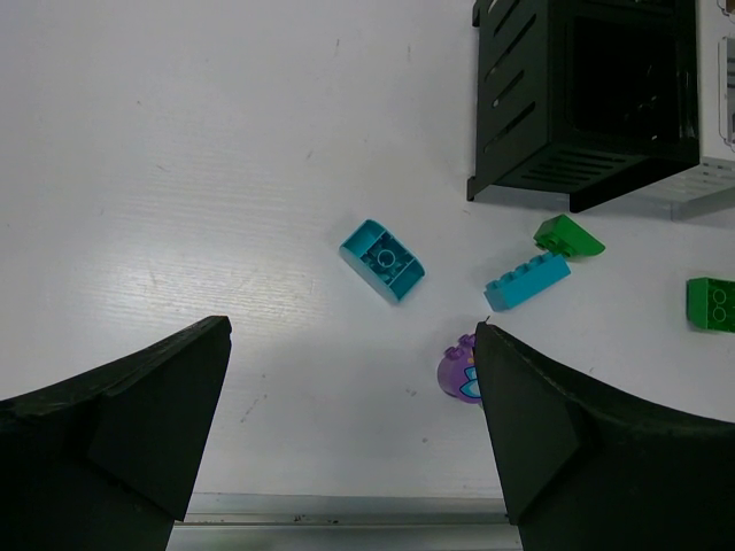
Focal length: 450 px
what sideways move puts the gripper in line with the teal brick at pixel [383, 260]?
1.7 cm right
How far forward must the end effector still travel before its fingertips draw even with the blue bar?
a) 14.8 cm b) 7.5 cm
a)
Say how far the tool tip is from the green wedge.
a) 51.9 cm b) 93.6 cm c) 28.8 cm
c)
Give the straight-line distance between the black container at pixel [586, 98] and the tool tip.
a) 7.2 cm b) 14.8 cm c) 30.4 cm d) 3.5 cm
c)
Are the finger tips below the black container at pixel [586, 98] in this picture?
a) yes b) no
a)
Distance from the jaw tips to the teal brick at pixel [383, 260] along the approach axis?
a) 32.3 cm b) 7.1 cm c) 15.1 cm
c)
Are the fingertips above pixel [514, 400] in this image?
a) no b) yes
b)
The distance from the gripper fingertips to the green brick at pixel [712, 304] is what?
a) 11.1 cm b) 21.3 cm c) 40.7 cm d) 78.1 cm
c)
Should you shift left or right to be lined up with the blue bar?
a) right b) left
a)
